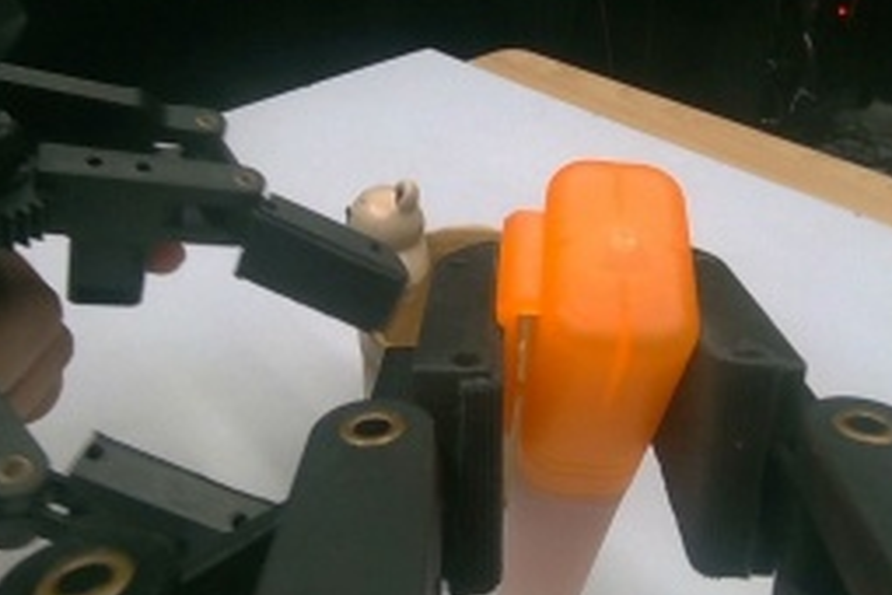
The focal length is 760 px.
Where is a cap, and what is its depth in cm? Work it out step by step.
Position in the image: (599, 309)
Edges: (501, 329), (694, 329)
Span in the image = 694 - 501 = 193 px
Actual span ≈ 2.1 cm
Depth = focal length * actual span / span in the image = 760 * 2.1 / 193 = 8.3 cm
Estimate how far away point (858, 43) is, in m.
2.008
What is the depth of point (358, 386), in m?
0.328
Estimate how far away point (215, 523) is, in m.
0.111
